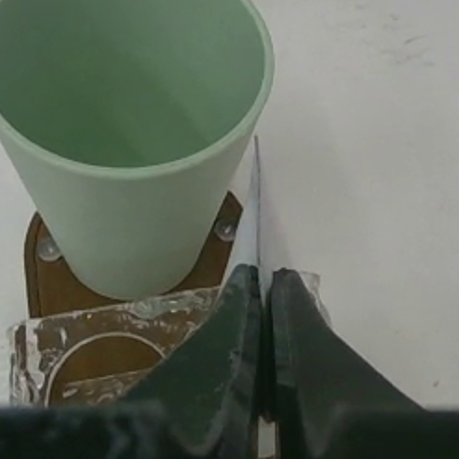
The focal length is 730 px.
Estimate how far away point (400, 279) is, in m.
0.36
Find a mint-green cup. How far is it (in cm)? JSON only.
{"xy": [121, 60], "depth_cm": 26.8}
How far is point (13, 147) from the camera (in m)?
0.20
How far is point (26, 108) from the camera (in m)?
0.24
